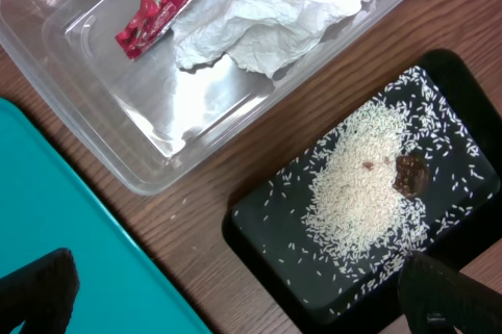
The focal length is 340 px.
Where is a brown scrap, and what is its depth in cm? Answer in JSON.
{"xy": [408, 174], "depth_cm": 33.7}
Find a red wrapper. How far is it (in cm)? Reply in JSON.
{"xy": [161, 6], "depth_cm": 28.9}
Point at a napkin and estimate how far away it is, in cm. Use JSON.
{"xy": [260, 11], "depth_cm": 26.8}
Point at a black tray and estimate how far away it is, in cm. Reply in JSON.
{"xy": [469, 136], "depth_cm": 34.8}
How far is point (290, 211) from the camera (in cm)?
34.6
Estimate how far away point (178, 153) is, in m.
0.340
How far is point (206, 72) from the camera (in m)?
0.332
